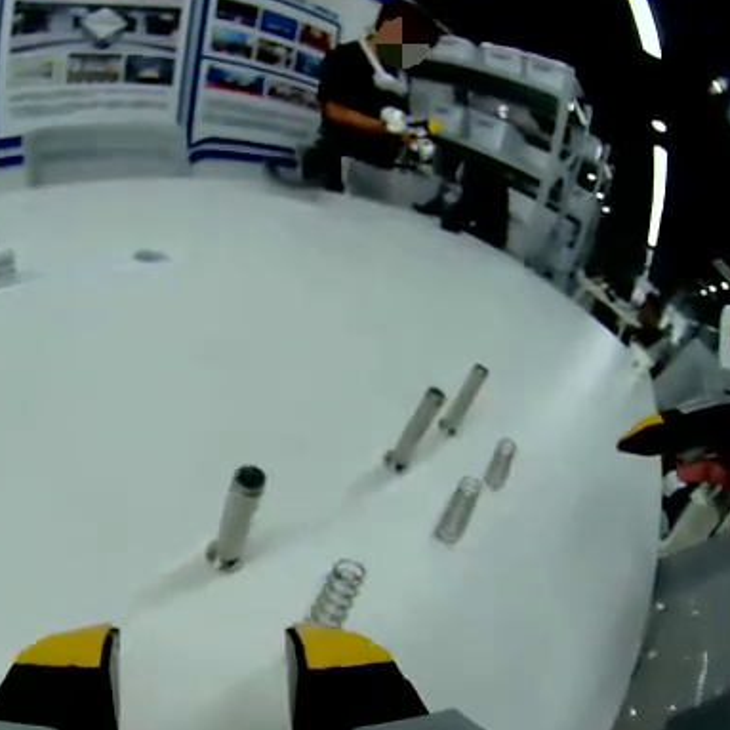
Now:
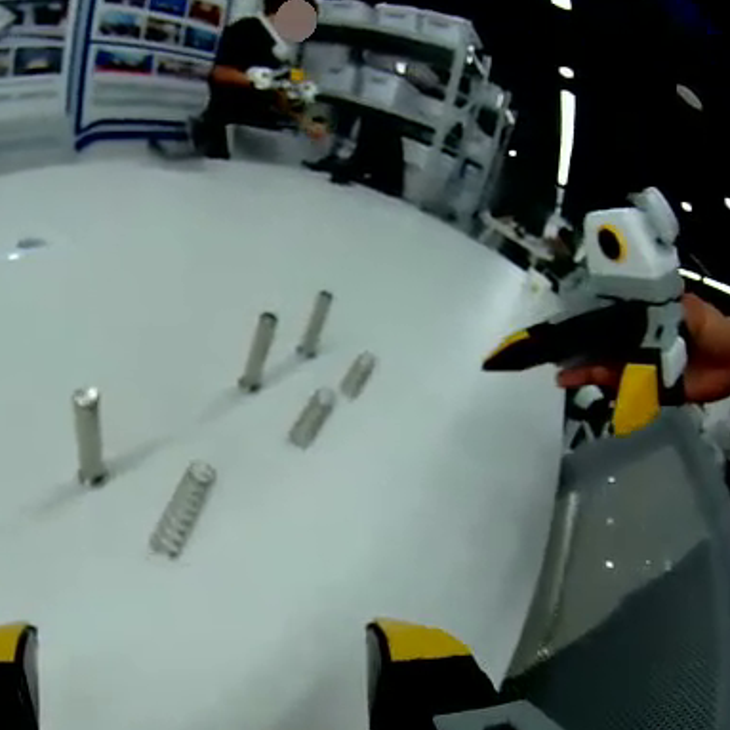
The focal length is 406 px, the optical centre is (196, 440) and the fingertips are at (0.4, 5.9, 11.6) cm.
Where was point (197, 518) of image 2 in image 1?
[340, 624]
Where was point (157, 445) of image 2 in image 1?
[297, 528]
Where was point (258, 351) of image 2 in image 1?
[415, 430]
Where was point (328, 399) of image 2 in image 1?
[474, 489]
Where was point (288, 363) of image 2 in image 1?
[431, 439]
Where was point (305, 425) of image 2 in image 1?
[452, 519]
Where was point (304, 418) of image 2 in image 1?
[450, 509]
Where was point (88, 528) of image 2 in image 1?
[216, 623]
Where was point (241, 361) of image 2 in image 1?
[386, 435]
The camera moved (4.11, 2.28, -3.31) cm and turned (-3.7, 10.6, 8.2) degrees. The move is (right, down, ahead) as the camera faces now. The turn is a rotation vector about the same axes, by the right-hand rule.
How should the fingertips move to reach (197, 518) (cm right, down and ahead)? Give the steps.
Match in image 1: (340, 624)
Lens distortion: too large to triangulate
Depth ≈ 20.4 cm
Right of the camera = (x - centre x) * depth / focal length = (197 - 196) * 20.4 / 406 = 0.1 cm
Down from the camera = (y - centre y) * depth / focal length = (518 - 440) * 20.4 / 406 = 3.9 cm
From the fingertips = (right, down, depth) - fingertips = (0.1, 3.9, 20.4) - (0.4, 5.9, 11.6) = (-0.3, -2.0, 8.8) cm
Would closing now pinch that exact spot? no
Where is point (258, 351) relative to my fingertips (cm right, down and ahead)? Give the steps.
Match in image 1: (415, 430)
Lens distortion: too large to triangulate
Depth ≈ 25.5 cm
Right of the camera ≈ 4.0 cm
Down from the camera ≈ -5.7 cm
From the fingertips = (right, down, depth) - fingertips = (4.0, -5.7, 25.5) - (0.4, 5.9, 11.6) = (3.6, -11.6, 13.9) cm
Would closing now pinch that exact spot? no
